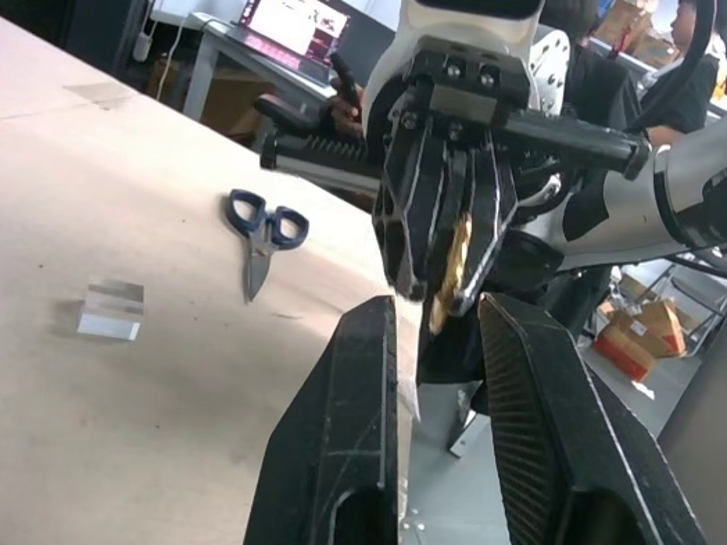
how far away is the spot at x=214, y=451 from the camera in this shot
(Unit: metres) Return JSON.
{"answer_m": 0.247}
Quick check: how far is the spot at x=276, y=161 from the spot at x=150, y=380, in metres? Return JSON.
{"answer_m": 0.127}
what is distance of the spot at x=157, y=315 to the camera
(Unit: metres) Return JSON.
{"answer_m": 0.305}
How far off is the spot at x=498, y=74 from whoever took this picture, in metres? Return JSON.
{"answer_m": 0.171}
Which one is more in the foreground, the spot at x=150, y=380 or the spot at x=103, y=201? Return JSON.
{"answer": "spot at x=150, y=380"}
